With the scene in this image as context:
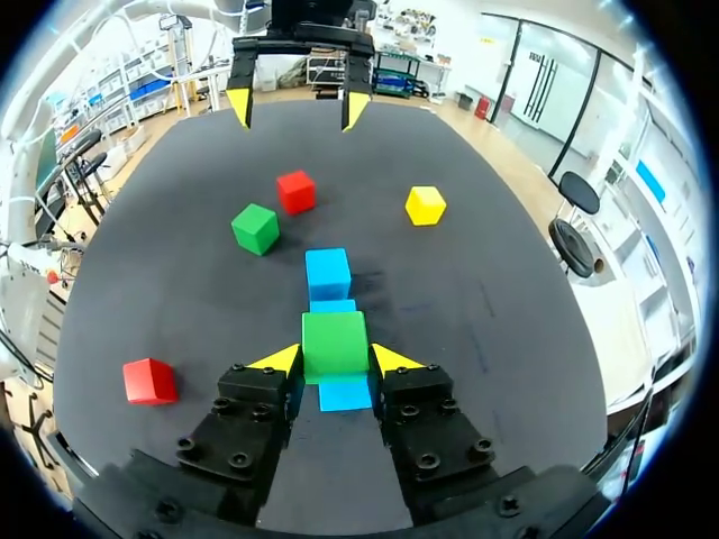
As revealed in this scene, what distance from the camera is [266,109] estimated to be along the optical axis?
0.426 meters

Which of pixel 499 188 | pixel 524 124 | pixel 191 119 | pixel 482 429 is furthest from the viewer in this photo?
pixel 524 124

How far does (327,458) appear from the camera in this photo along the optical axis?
0.117m

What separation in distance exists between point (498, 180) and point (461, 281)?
0.263 meters

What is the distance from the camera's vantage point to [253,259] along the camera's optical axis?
20.4 cm

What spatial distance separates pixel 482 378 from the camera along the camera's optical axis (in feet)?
0.506

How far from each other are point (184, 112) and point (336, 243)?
13.013 ft

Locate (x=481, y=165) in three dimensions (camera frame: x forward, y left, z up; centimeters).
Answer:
(36.0, -25.4, 17.7)

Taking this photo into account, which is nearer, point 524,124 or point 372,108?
point 372,108

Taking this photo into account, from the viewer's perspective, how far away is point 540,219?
1608 millimetres

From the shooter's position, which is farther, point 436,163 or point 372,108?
point 372,108

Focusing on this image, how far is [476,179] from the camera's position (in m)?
0.327

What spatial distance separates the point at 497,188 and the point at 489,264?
0.184 meters

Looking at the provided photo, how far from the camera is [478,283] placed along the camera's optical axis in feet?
0.687

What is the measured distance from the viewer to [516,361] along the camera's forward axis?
0.162 m

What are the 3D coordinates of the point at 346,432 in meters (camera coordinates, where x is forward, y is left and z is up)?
(0.130, -0.002, -0.116)

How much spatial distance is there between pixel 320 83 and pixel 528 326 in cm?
358.0

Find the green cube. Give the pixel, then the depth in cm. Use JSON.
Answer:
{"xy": [335, 343], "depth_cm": 9.9}
